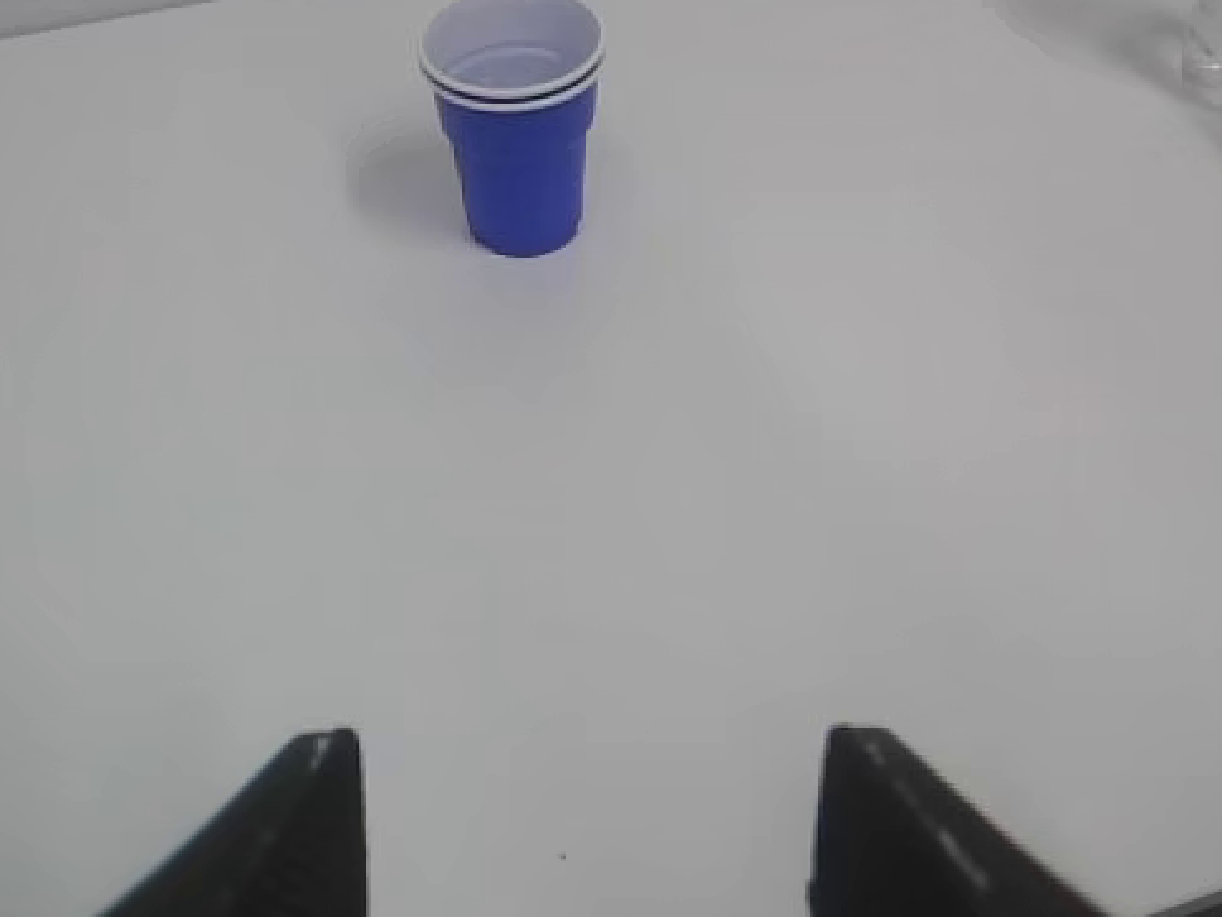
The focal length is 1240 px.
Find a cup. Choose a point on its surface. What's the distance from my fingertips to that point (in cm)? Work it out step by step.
Where the fingertips would meet: at (589, 819), depth: about 12.0 cm
Cup: at (511, 59), depth: about 51.1 cm
Ahead = object depth - fingertip depth = 51.1 - 12.0 = 39.1 cm
Right of the fingertips: about -2.5 cm
Down from the fingertips: about -20.9 cm
Straight-line distance = sqrt(ahead^2 + right^2 + down^2) = sqrt(39.1^2 + (-2.5)^2 + (-20.9)^2) = 44.4 cm
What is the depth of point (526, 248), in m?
0.52
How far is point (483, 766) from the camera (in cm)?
37.7
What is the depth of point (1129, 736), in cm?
37.7
